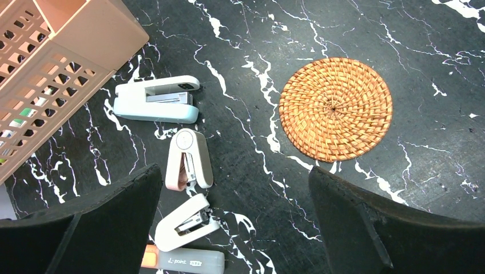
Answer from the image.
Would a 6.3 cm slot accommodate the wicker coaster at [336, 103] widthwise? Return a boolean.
false

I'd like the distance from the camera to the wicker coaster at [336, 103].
24.6 cm

